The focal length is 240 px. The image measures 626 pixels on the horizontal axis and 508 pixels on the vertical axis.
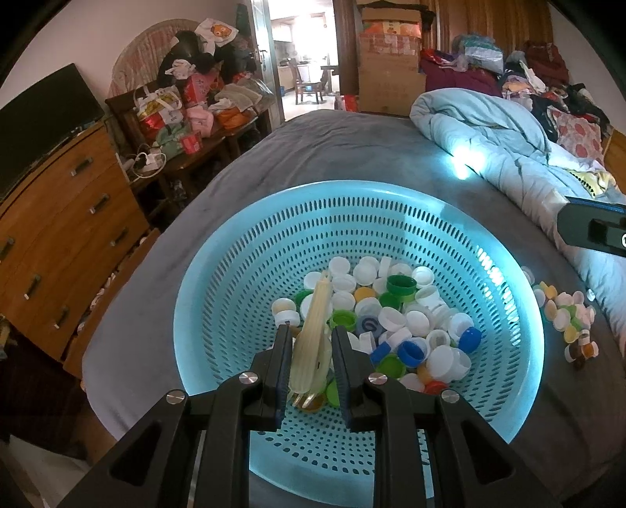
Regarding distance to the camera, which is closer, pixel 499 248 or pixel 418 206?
pixel 499 248

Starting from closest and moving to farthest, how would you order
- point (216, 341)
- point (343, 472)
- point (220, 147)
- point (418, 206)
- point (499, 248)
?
point (343, 472) < point (216, 341) < point (499, 248) < point (418, 206) < point (220, 147)

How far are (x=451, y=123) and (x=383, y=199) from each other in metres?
0.661

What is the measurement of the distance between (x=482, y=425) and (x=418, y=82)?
1663 mm

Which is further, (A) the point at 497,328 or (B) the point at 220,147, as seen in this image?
(B) the point at 220,147

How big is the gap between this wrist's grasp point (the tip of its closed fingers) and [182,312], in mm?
107

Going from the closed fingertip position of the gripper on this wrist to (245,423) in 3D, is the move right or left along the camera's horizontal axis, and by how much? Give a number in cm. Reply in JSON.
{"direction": "left", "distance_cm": 2.0}

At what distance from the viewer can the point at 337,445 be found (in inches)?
6.51

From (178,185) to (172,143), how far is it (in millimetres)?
259

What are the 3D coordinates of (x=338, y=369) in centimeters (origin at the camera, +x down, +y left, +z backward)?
(3.9, -1.1, -8.8)

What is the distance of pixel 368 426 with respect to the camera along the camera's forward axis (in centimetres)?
6.4

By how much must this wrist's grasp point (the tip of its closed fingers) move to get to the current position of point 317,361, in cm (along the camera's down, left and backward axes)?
(0.9, -0.4, 2.2)

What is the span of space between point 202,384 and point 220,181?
20.90 inches

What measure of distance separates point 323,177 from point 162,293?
1.379ft

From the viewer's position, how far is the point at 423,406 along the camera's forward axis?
0.212 feet

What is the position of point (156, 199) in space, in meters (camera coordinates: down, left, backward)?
(-0.376, 0.822, -1.065)

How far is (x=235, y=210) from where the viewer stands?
0.458m

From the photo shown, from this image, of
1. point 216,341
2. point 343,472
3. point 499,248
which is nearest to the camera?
point 343,472

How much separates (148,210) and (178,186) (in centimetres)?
20.1

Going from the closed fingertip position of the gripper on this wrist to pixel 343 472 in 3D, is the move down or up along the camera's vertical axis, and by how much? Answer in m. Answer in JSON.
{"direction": "down", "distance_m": 0.091}

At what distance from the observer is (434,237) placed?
11.37 inches

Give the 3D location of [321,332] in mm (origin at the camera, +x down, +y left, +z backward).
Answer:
(31, -6, -117)

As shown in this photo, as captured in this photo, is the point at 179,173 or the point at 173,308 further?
the point at 179,173

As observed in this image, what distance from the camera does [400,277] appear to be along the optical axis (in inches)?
11.66

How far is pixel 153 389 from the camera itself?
232 millimetres

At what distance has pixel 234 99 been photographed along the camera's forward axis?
119.5 cm

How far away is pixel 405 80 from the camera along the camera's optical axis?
1.051 meters
